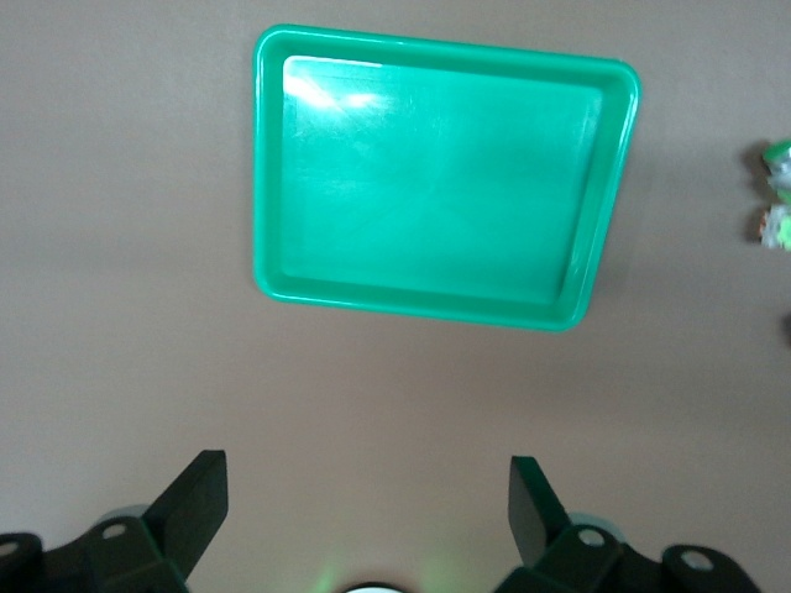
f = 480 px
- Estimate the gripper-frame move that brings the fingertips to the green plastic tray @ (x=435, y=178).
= 4.5 cm to the right, 15.5 cm up, 31.6 cm forward
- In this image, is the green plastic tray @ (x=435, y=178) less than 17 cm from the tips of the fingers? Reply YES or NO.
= NO
